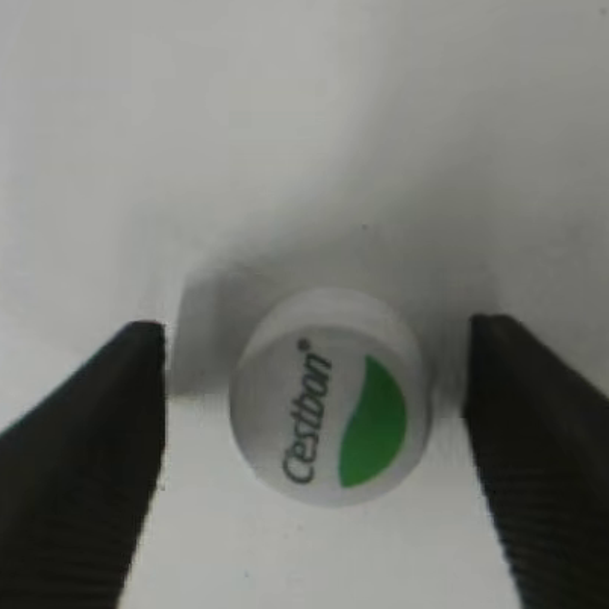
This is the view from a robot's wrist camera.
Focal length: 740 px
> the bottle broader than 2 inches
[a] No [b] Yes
a
